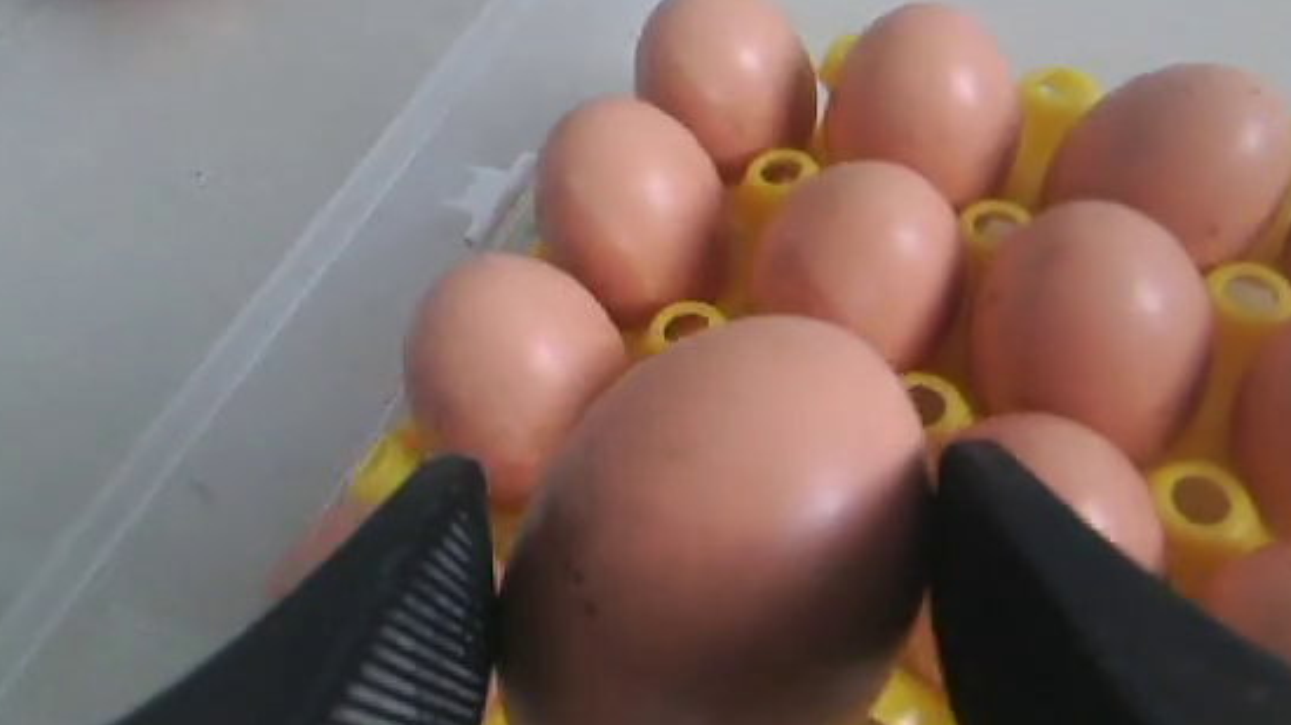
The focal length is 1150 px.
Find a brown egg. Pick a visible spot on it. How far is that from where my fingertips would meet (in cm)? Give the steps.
Where the fingertips would meet: pixel (707, 540), depth ≈ 12.0 cm
Brown egg: pixel (714, 576), depth ≈ 10.3 cm
Ahead = object depth - fingertip depth = 10.3 - 12.0 = -1.7 cm
Right of the fingertips ≈ 0.0 cm
Down from the fingertips ≈ -0.2 cm
Straight-line distance = sqrt(ahead^2 + right^2 + down^2) = sqrt((-1.7)^2 + 0.0^2 + (-0.2)^2) = 1.7 cm
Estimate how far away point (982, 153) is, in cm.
24.4
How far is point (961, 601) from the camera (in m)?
0.11
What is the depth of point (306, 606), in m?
0.09
